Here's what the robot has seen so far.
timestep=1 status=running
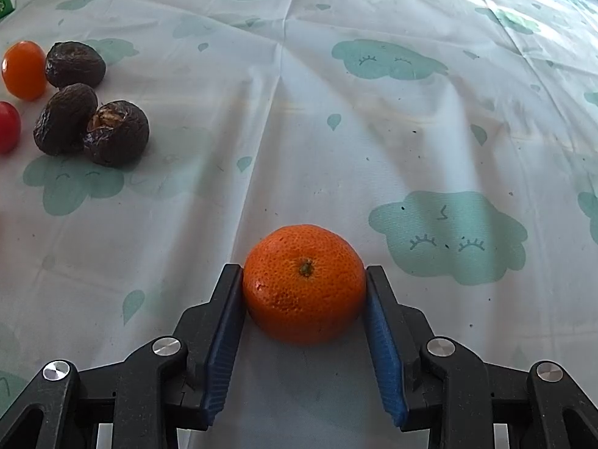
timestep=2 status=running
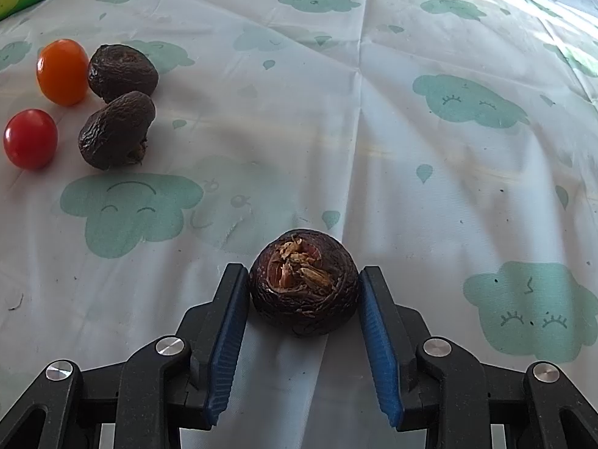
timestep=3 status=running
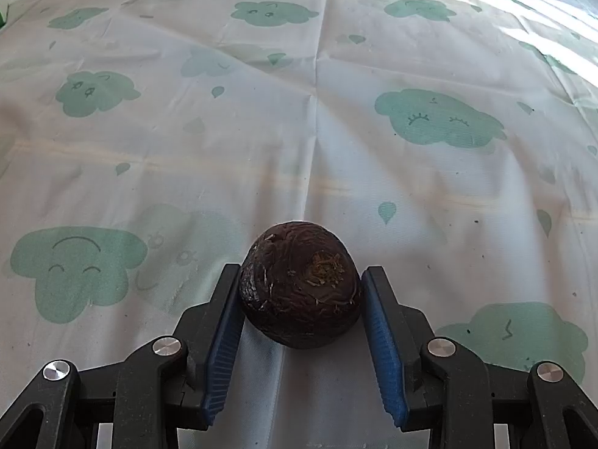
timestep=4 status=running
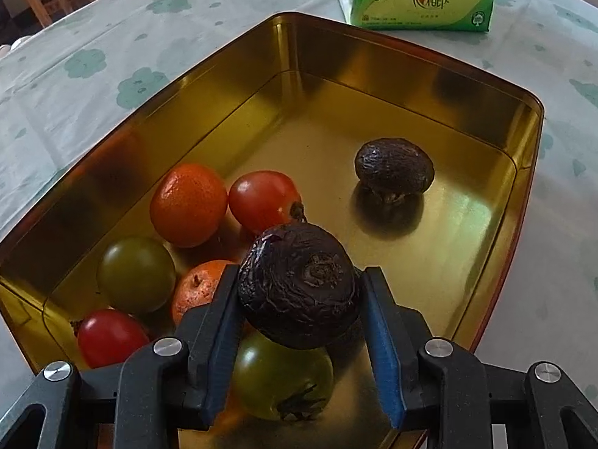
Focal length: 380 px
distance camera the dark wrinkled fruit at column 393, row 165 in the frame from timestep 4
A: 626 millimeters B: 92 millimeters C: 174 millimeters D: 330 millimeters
C
